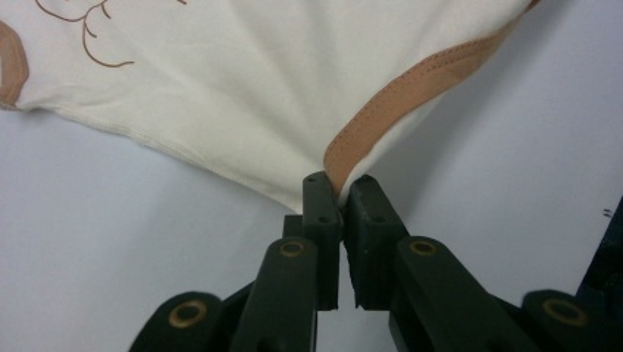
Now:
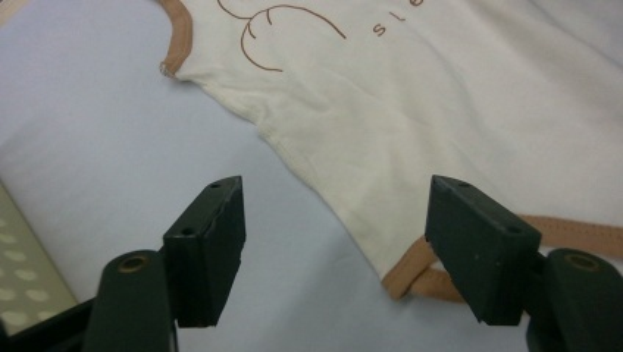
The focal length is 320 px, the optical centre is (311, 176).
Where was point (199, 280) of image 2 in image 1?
on the gripper
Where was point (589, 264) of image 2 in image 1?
on the gripper
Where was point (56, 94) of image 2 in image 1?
out of view
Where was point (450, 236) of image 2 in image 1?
on the gripper
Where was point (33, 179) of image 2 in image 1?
out of view
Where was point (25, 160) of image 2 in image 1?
out of view
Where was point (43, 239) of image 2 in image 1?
out of view
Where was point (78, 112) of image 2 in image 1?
out of view
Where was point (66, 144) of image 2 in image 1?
out of view
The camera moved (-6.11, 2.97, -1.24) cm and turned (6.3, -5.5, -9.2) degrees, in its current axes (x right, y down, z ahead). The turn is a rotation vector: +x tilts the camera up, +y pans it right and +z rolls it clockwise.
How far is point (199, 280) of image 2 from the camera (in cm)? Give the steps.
In image 1: it moves with the camera, so can't triangulate
Depth by eye ≈ 6.8 cm
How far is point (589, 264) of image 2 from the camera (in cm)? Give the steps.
In image 1: it moves with the camera, so can't triangulate
Depth by eye ≈ 6.5 cm
